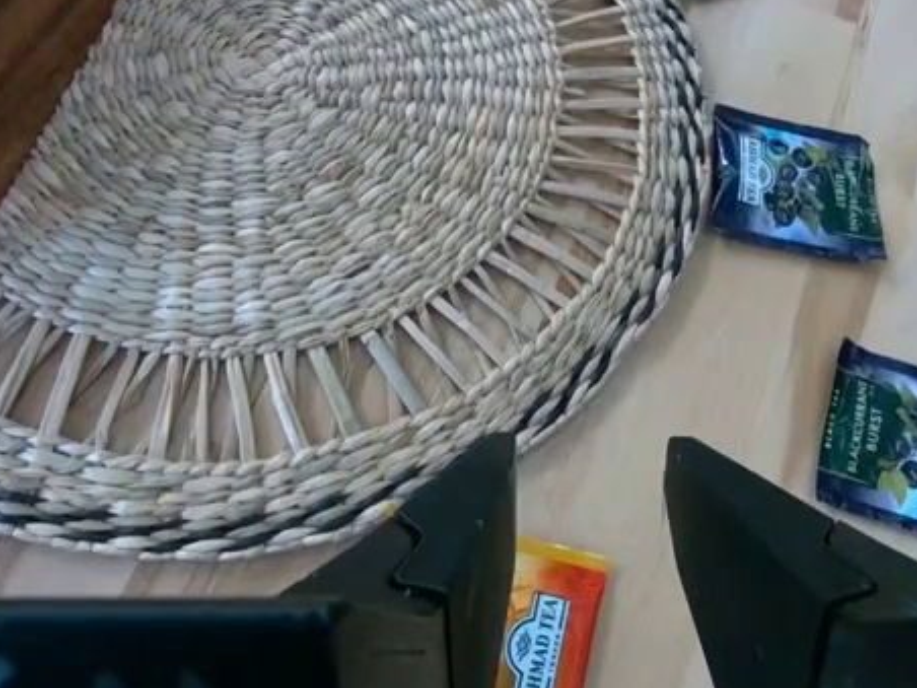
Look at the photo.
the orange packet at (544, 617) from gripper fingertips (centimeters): 12.5
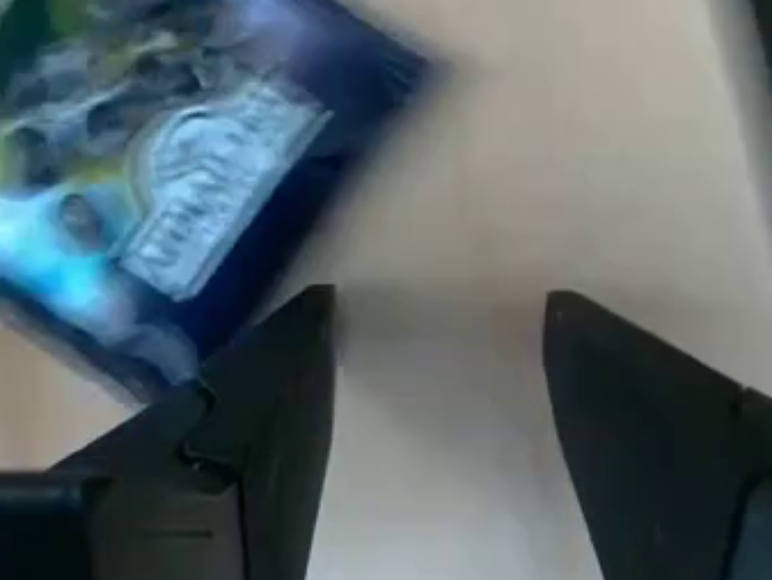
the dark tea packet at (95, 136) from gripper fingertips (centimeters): 5.7
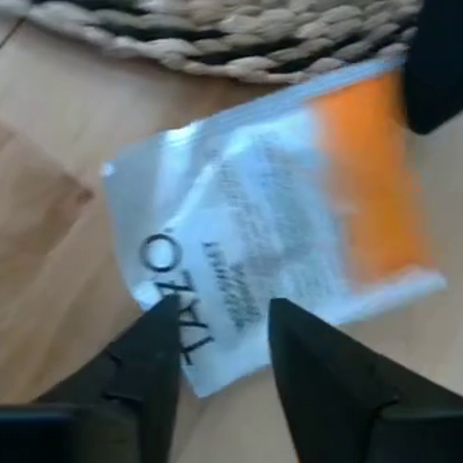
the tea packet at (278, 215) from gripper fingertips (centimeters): 3.1
